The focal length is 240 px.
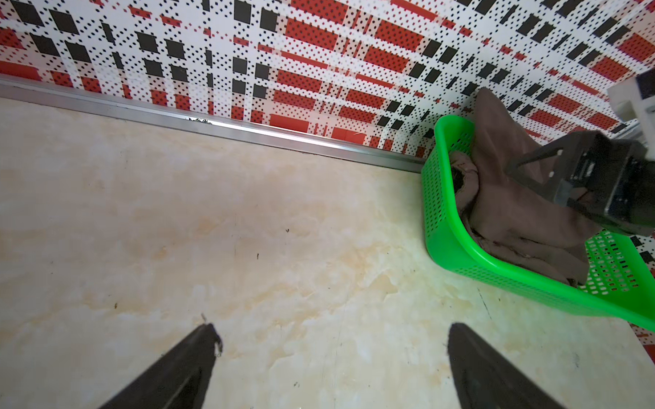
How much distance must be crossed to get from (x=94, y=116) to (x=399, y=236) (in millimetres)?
433

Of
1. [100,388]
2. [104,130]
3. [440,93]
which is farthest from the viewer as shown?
[440,93]

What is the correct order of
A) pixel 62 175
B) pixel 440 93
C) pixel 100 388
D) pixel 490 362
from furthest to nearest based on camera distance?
pixel 440 93
pixel 62 175
pixel 100 388
pixel 490 362

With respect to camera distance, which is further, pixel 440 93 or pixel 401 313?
pixel 440 93

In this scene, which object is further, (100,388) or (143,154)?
(143,154)

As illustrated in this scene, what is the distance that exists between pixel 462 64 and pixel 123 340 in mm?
524

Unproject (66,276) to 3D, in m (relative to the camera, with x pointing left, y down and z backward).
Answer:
(0.234, 0.060, -0.223)

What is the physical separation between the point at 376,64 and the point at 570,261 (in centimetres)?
44.3

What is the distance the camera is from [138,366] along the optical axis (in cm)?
21.0

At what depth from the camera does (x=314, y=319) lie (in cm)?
27.5

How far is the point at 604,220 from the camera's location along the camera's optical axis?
224 millimetres

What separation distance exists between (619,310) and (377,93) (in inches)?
17.36

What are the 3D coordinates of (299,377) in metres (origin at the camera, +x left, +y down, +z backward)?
(0.028, 0.159, -0.244)

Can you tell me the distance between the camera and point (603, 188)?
0.221m

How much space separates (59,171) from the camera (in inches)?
10.32

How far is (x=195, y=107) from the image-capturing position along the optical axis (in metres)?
0.390

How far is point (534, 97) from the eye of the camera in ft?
1.433

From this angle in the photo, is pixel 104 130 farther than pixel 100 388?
Yes

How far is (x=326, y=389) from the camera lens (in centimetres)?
24.7

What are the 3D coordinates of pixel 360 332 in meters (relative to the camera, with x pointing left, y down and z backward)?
(-0.038, 0.138, -0.285)

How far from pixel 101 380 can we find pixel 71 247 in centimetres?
11.7

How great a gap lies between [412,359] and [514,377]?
0.857ft

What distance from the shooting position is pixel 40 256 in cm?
22.4
